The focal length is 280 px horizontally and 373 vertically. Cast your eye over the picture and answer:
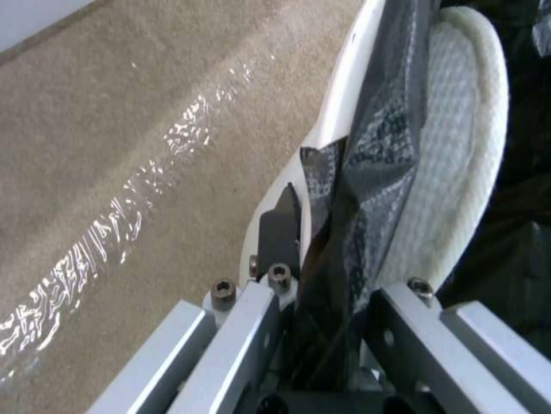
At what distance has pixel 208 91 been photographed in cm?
43.0

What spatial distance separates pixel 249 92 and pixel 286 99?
7.0 centimetres

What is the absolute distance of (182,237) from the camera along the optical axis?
1.202 feet

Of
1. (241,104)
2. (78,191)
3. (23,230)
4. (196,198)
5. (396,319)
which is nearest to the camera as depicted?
(396,319)

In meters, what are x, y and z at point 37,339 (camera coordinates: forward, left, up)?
(0.283, 0.242, -0.103)

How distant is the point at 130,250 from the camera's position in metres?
0.337

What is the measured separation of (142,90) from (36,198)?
15.8cm

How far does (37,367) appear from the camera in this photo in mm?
278

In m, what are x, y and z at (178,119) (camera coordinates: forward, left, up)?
(0.400, 0.138, 0.091)

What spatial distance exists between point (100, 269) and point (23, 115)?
0.510 ft

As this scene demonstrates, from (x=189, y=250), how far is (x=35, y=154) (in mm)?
186

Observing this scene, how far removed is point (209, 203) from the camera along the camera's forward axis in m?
0.393

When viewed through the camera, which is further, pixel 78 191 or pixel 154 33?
pixel 154 33

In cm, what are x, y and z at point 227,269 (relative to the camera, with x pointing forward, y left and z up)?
(38.2, 6.5, -6.6)

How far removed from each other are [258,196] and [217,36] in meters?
0.211

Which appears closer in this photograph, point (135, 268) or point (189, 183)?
point (135, 268)

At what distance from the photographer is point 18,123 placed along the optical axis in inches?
12.19

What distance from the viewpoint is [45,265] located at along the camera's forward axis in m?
0.299

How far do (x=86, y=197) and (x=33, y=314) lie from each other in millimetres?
104

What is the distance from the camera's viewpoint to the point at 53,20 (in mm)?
324

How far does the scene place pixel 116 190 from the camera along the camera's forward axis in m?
0.344

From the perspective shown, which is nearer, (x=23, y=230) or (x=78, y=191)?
(x=23, y=230)

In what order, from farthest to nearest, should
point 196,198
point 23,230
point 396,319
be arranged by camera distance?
point 196,198
point 23,230
point 396,319
